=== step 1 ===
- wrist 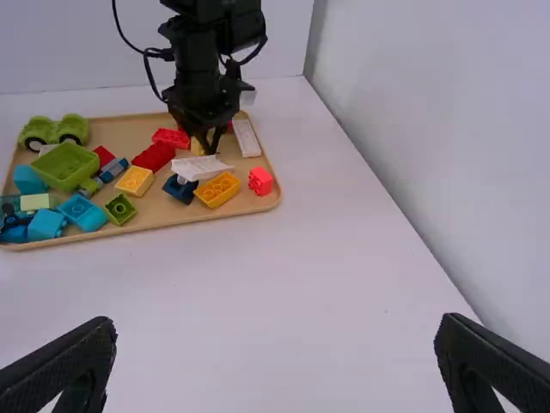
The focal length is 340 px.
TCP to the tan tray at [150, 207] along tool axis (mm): 358
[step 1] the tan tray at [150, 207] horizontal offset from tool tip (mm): 179 to the left
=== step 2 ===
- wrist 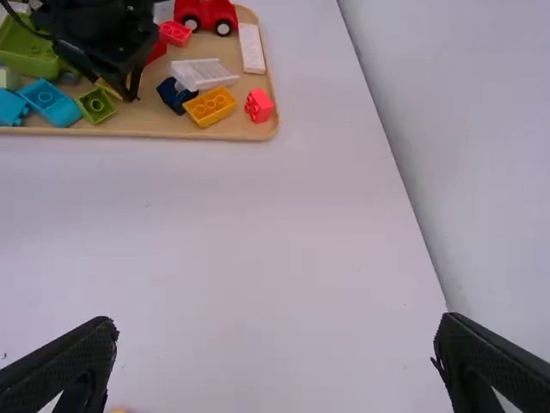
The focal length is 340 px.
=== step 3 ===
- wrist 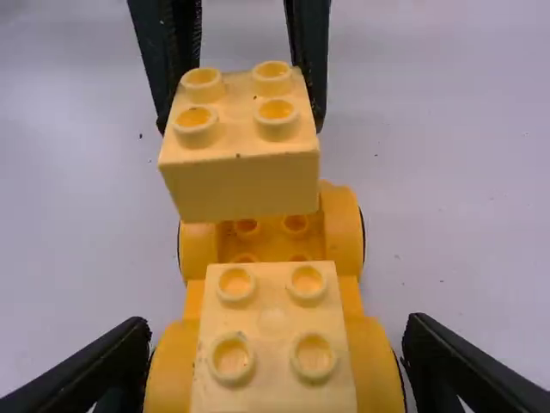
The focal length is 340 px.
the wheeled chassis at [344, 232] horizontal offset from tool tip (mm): 20 to the right
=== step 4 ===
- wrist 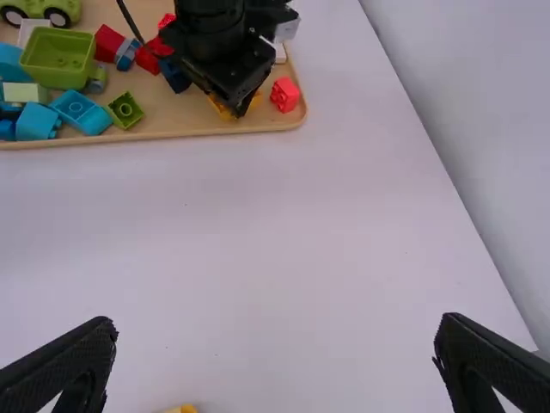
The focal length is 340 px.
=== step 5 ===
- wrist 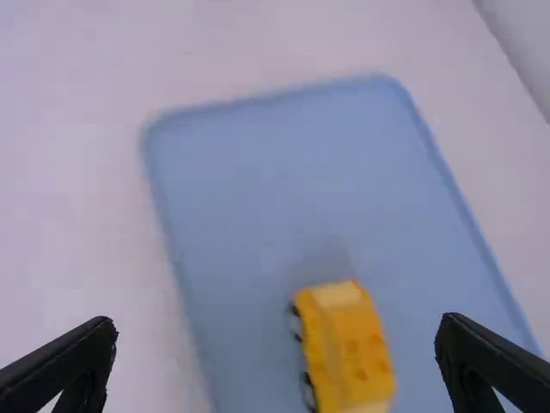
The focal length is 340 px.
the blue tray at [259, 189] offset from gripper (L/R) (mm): 16 to the left
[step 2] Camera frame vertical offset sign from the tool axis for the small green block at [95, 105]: up
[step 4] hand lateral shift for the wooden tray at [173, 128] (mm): 127 to the left
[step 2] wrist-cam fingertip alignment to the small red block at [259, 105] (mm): 25 to the left, 4 up
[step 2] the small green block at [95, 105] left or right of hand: left
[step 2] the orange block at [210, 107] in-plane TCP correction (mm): 84 to the left, 5 up
